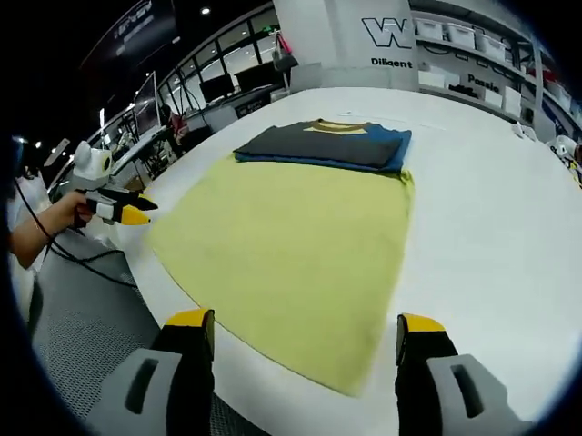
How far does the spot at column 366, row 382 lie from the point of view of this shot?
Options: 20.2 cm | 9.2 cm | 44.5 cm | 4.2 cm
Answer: 9.2 cm
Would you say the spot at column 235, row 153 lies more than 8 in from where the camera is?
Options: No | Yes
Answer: Yes
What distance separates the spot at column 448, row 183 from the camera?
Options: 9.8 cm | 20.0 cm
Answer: 20.0 cm
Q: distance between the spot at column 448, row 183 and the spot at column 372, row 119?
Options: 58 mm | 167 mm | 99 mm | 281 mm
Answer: 281 mm
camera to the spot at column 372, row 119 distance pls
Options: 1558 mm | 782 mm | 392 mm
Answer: 392 mm
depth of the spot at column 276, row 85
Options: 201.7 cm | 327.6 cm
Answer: 201.7 cm
